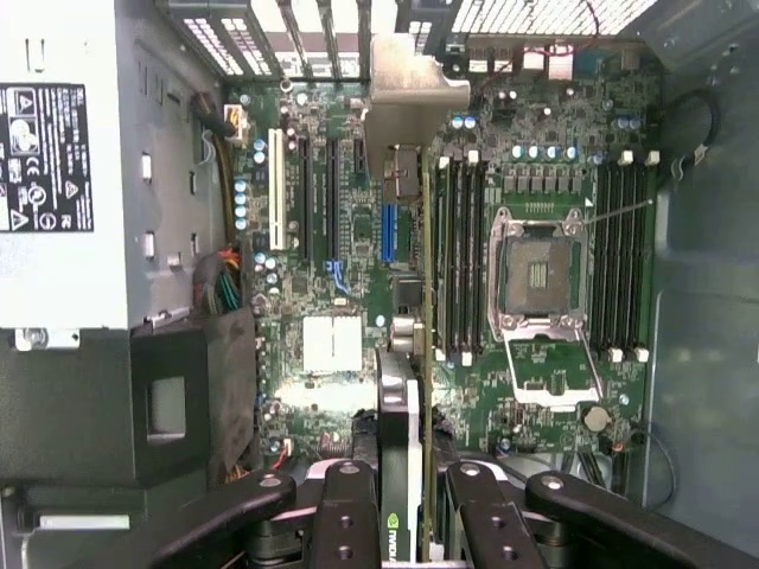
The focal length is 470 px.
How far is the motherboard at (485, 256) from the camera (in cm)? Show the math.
Actual size ≈ 31.2 cm
Edge pixels: (242, 272), (653, 246)
Apparent size = √((653 − 242)² + (272 − 246)²) = 412 px
Distance = focal length × actual size / apparent size = 470 × 31.2 / 412 = 35.6 cm
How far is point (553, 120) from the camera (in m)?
0.349
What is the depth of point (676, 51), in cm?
28.4
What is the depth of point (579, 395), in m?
0.320
